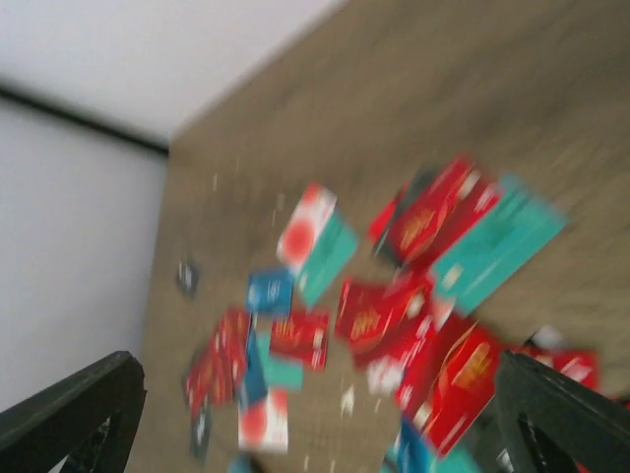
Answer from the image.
| point (65, 163) → point (453, 414) length (inches) | 30.0 |
| lens-to-point (453, 414) distance (inches) | 9.9 |
| farther from viewpoint point (589, 225) vs point (232, 161) | point (232, 161) |
| dist point (232, 161) to point (386, 350) (inches) | 14.8 |
| nearest to cam (point (489, 260)|point (65, 163)) | point (489, 260) |
| straight-line distance point (589, 225) to point (318, 334) (inches) | 9.3 |
| depth excess of point (318, 334) over point (386, 350) (inches) | 2.4 |
